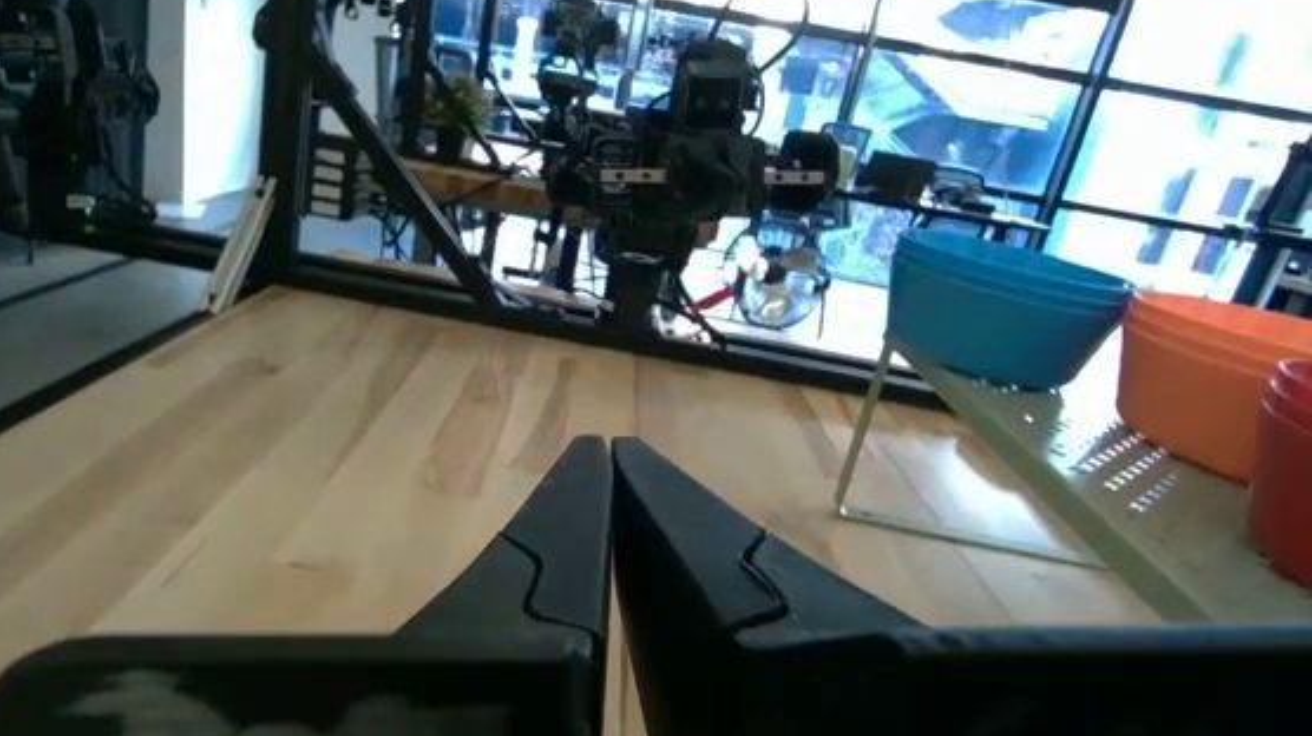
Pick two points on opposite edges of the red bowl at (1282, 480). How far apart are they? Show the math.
True size ≈ 5.0 cm
Edges: (1280, 414), (1280, 572)
Apparent size = 572 - 414 = 158 px
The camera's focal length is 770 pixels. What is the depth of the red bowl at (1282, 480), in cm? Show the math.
Depth = focal length · true size / apparent size = 770 · 5.0 / 158 = 24.4 cm
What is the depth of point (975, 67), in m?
4.36
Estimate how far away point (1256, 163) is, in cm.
430.3
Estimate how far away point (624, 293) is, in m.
0.77
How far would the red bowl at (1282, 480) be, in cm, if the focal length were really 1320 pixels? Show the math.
Depth = focal length · true size / apparent size = 1320 · 5.0 / 158 = 41.8 cm
